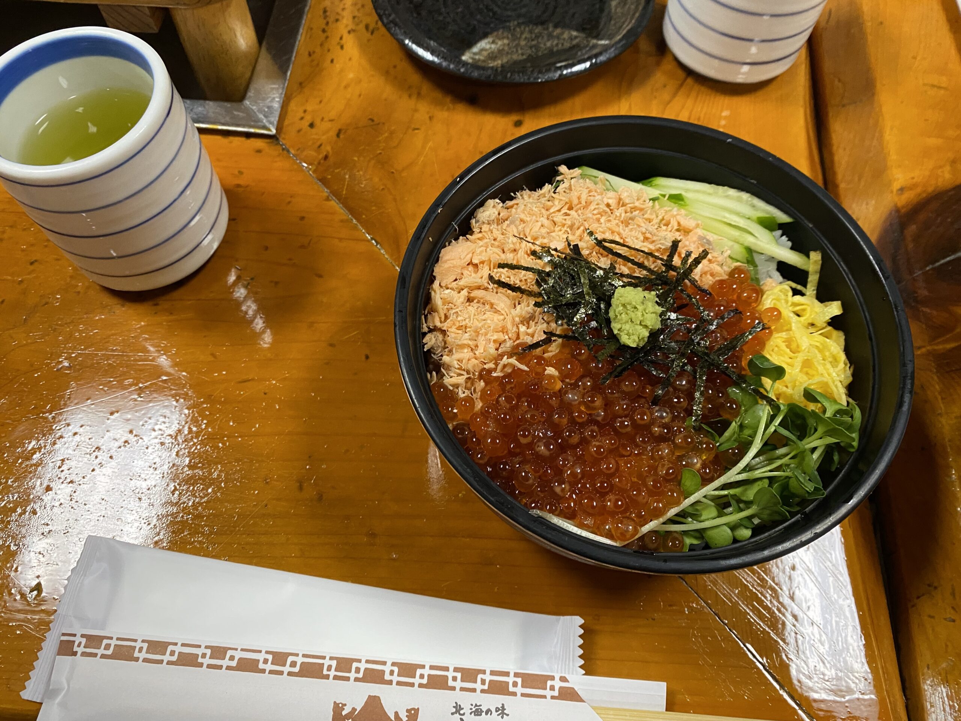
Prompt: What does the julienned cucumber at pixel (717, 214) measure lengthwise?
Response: 92 mm

